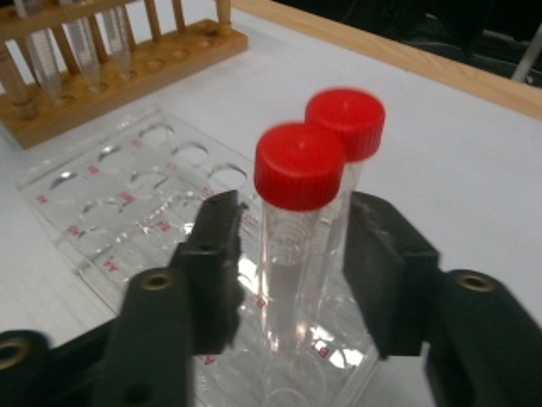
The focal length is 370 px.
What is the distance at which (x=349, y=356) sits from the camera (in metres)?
0.17

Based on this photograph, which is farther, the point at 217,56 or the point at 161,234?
the point at 217,56

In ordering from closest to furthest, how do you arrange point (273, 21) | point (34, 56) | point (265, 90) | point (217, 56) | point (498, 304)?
1. point (498, 304)
2. point (34, 56)
3. point (265, 90)
4. point (217, 56)
5. point (273, 21)

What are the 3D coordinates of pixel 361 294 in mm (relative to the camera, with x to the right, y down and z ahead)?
(22, 22, 91)

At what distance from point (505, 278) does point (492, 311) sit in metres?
0.18

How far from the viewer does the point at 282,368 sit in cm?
16.8

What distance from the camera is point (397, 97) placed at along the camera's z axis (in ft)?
1.10

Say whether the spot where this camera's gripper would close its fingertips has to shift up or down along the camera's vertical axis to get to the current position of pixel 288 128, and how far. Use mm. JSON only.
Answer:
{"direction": "up", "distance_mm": 25}

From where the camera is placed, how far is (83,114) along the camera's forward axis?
295mm

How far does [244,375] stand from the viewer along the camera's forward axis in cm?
16.6

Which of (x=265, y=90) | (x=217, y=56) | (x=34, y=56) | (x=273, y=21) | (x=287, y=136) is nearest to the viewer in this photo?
(x=287, y=136)

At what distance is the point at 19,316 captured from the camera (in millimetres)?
187

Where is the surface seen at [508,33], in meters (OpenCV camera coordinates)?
(1.149, -0.824, 1.812)

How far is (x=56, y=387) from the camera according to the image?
0.193 ft

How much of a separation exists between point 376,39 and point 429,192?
0.938 feet

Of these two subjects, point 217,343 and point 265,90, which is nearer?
point 217,343

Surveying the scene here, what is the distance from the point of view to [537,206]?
0.810 feet

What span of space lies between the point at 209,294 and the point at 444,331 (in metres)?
0.04

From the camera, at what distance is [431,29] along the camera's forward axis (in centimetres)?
188.2

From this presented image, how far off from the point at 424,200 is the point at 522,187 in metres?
0.07

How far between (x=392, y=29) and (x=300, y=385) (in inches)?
72.78

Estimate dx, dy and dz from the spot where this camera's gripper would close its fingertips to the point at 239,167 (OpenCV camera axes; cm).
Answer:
(-1.9, -2.3, 5.2)

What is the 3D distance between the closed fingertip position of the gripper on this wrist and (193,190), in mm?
56

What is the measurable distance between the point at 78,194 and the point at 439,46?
1.98m

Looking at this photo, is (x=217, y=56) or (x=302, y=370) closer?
(x=302, y=370)

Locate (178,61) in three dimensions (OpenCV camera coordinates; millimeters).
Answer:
(-87, -134, 344)

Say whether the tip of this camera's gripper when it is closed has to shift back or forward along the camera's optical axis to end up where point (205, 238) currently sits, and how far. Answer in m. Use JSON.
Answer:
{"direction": "back", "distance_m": 0.034}
